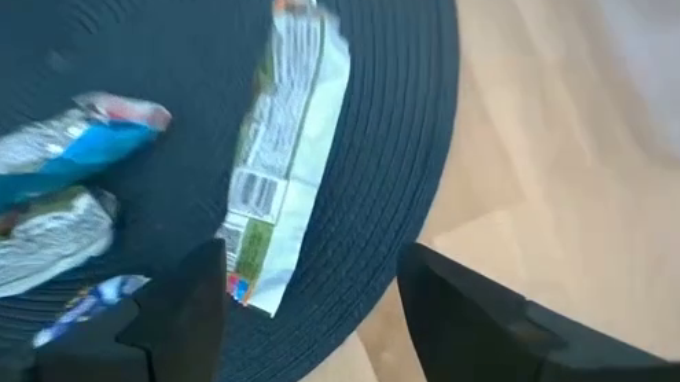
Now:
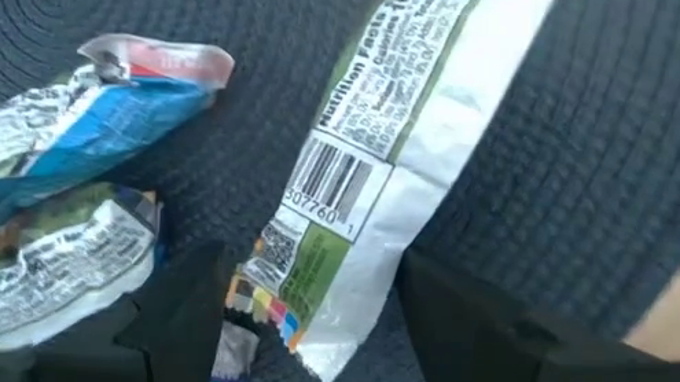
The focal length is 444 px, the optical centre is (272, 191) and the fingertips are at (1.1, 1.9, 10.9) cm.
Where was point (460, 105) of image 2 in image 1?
[315, 142]
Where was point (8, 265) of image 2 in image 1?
[7, 239]
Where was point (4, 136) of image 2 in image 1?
[21, 150]
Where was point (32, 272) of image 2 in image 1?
[24, 243]
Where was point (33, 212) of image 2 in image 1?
[26, 205]
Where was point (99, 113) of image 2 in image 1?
[86, 139]
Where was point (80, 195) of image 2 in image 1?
[63, 193]
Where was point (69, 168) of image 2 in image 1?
[65, 171]
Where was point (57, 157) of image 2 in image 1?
[58, 164]
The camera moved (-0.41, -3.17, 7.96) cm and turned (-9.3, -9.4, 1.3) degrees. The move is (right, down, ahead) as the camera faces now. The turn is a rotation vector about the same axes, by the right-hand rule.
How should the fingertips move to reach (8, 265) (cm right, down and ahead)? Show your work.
Same point in image 1: (7, 239)
Lens distortion: small
Corrected for the turn = (7, 239) rotated by (9.3, 9.4, -1.3) degrees = (99, 170)
Parallax in y = 170 - 265 = -95 px
Pixels from centre = 170 - 191 = -21 px
Depth = (focal length × move down - pixels from centre × move ahead) / parallax = (444 × (-3.17) - (-21) × 7.96) / (-95) = (-1407.48 - (-167.16)) / (-95) = -1240.32 / (-95) = 13.1 cm
Right of the camera = (x - centre x) × depth / focal length = (8 - 272) × 13.1 / 444 = -7.8 cm
Down from the camera = (y - centre y) × depth / focal length = (265 - 191) × 13.1 / 444 = 2.2 cm
From the fingertips = (right, down, depth) - fingertips = (-7.8, 2.2, 13.1) - (1.1, 1.9, 10.9) = (-8.9, 0.3, 2.2) cm
Between the fingers? no
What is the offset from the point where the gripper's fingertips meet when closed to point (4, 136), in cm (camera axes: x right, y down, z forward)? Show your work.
Same point in image 1: (21, 150)
Lens distortion: small
Corrected for the turn = (21, 150) rotated by (9.3, 9.4, -1.3) degrees = (103, 86)
Parallax in x = 103 - 4 = 99 px
Pixels from centre = 103 - 272 = -169 px
Depth = (focal length × move right - pixels from centre × move ahead) / parallax = (444 × (-0.41) - (-169) × 7.96) / 99 = (-182.04 - (-1345.24)) / 99 = 1163.2 / 99 = 11.7 cm
Right of the camera = (x - centre x) × depth / focal length = (4 - 272) × 11.7 / 444 = -7.1 cm
Down from the camera = (y - centre y) × depth / focal length = (136 - 191) × 11.7 / 444 = -1.4 cm
From the fingertips = (right, down, depth) - fingertips = (-7.1, -1.4, 11.7) - (1.1, 1.9, 10.9) = (-8.2, -3.3, 0.8) cm
Between the fingers? no
